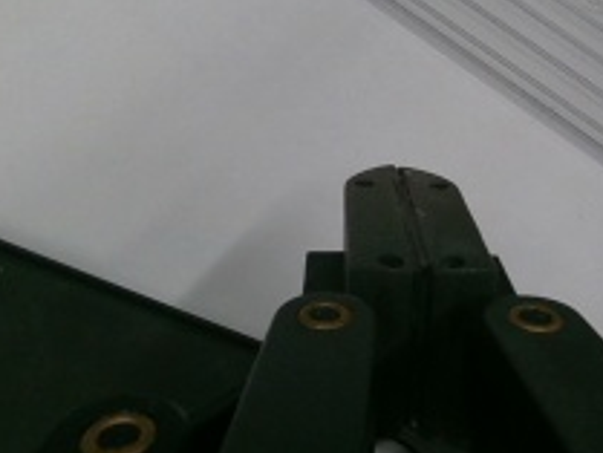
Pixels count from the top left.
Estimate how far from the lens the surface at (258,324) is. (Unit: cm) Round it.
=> About 13 centimeters
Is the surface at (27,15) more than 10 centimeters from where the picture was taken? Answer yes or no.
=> Yes
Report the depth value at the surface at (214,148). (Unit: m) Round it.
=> About 0.14 meters
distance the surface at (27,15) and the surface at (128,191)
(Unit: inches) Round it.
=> About 2 inches
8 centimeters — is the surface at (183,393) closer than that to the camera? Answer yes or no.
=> No
